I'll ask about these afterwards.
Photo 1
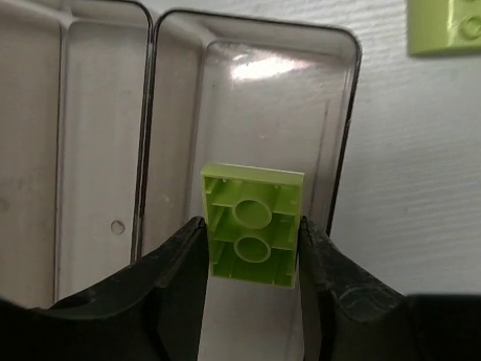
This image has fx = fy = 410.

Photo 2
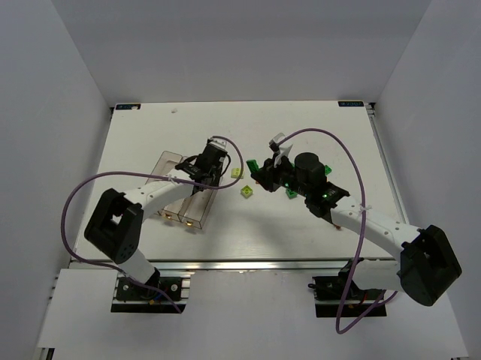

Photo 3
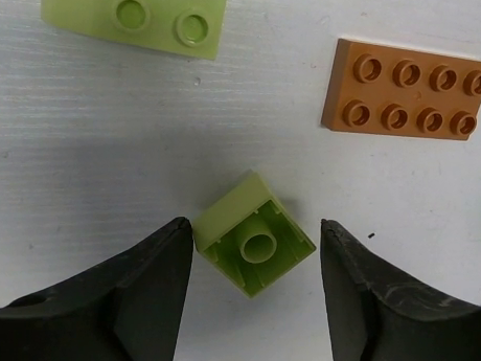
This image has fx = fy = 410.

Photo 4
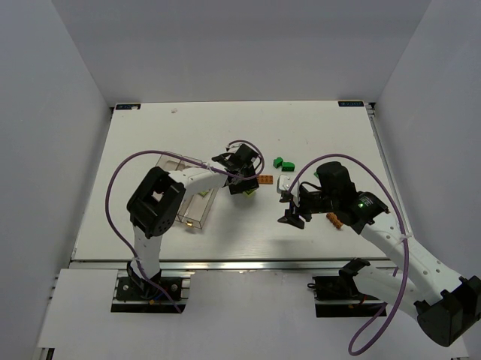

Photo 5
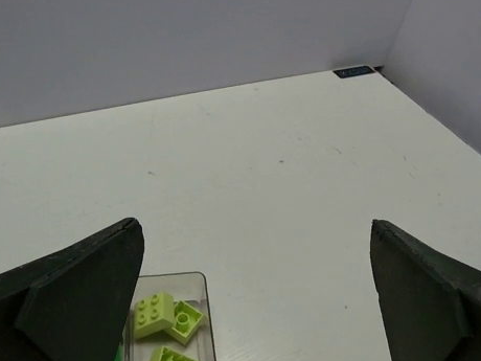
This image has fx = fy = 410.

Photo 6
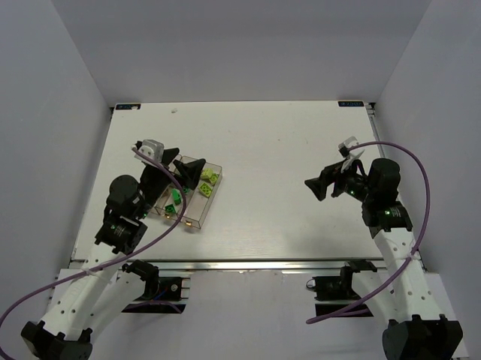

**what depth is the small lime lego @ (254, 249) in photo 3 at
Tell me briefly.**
Estimated at 14.8 cm.

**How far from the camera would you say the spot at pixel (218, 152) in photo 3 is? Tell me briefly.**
Approximately 15.0 cm.

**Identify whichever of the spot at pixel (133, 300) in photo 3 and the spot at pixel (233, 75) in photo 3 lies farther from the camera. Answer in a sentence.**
I'd go with the spot at pixel (233, 75) in photo 3.

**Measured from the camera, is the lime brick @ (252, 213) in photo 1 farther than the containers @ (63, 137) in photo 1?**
No.

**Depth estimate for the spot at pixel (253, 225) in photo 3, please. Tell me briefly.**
14.3 cm from the camera.

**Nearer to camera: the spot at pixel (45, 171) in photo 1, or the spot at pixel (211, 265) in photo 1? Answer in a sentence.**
That would be the spot at pixel (211, 265) in photo 1.

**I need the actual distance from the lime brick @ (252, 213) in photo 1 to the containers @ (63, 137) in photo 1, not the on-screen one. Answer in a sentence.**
They're about 15.2 cm apart.

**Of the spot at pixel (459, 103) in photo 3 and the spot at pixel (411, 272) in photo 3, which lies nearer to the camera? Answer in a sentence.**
The spot at pixel (459, 103) in photo 3 is in front.

